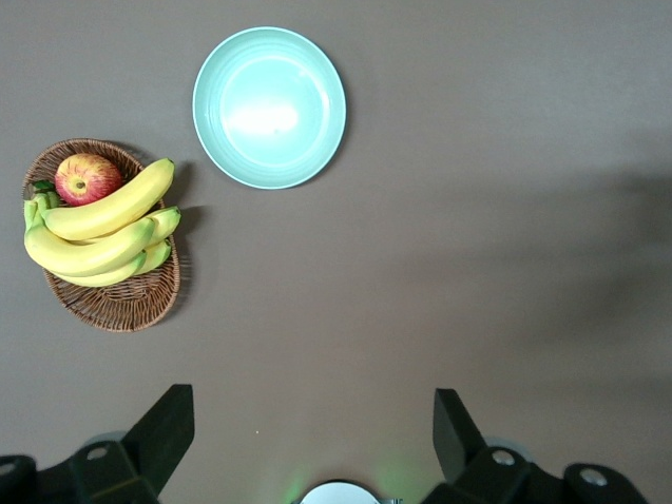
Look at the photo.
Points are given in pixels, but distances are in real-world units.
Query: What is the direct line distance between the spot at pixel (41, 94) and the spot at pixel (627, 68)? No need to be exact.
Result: About 77 cm.
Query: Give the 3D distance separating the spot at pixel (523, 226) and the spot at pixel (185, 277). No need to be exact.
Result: About 50 cm.
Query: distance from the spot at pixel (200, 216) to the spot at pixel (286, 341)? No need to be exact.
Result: About 23 cm.
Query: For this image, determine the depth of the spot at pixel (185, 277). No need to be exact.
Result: About 61 cm.
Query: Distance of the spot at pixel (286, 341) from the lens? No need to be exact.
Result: About 63 cm.
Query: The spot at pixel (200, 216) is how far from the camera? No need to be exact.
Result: About 59 cm.
